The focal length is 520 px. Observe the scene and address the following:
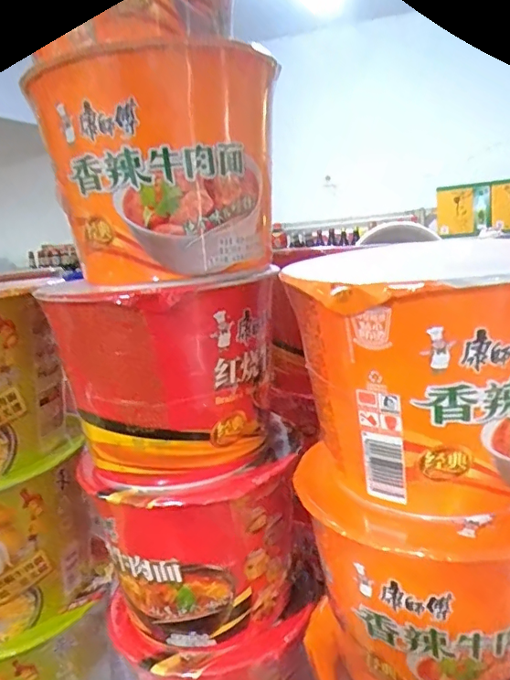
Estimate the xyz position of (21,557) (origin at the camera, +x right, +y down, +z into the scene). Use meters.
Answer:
(-0.140, 0.130, 0.310)

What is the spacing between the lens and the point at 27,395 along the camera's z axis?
1.011ft

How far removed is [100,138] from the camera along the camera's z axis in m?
0.24

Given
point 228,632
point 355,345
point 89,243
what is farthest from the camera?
point 228,632

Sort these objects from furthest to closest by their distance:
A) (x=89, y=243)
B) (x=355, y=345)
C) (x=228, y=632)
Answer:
1. (x=228, y=632)
2. (x=89, y=243)
3. (x=355, y=345)

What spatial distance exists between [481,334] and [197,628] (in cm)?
22.0

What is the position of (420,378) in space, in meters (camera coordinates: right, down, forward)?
(0.063, 0.015, 0.198)

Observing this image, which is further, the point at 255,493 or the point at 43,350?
the point at 43,350

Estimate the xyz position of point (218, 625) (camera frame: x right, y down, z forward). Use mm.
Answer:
(-20, 159, 288)

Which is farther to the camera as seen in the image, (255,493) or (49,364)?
(49,364)

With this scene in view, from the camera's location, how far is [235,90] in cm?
26.5

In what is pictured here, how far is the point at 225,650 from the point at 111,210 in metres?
0.25

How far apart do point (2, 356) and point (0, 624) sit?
0.548ft

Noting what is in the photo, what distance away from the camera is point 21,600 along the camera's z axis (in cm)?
31.6

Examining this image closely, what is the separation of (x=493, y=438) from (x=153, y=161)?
187mm

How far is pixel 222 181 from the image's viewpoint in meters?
0.25

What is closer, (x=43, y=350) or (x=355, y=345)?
(x=355, y=345)

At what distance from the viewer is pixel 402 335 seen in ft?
0.64

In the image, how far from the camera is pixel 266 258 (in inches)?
11.61

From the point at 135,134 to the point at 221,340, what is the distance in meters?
0.10

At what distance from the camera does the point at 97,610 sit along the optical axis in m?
0.34

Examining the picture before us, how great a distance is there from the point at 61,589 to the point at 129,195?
0.26 meters

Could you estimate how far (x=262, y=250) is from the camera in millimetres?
286
